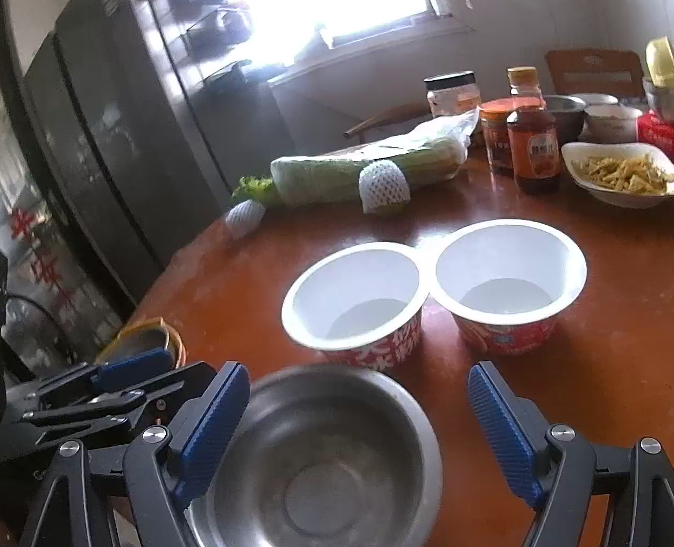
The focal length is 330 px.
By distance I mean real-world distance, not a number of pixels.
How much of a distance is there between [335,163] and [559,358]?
0.370 metres

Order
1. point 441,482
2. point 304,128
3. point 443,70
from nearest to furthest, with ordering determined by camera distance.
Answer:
point 441,482
point 443,70
point 304,128

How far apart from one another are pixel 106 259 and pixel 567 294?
179.2 cm

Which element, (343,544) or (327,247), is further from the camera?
(327,247)

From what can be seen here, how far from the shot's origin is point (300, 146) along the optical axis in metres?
1.488

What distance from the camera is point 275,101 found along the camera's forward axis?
4.469ft

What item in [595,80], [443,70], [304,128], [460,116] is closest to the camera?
[460,116]

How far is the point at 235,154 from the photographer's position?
1.087m

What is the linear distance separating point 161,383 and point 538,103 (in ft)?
1.396

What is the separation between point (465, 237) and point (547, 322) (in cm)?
9.1

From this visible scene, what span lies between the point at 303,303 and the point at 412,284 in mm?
83

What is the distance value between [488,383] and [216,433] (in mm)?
86

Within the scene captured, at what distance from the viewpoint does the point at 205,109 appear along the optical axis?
0.946 m

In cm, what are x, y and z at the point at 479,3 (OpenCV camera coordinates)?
(53.4, -107.8, 89.8)

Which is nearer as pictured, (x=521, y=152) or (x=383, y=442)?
(x=383, y=442)

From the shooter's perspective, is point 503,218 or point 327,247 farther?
point 327,247

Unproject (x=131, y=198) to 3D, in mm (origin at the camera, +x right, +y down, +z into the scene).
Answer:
(-802, -289, 1087)

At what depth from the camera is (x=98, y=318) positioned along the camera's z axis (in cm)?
146.9

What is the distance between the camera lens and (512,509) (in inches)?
4.76

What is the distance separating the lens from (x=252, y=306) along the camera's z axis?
0.360 m

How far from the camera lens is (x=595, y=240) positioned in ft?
0.804

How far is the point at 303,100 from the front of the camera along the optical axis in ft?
4.432

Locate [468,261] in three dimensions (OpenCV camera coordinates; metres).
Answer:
(0.100, -0.009, 0.242)
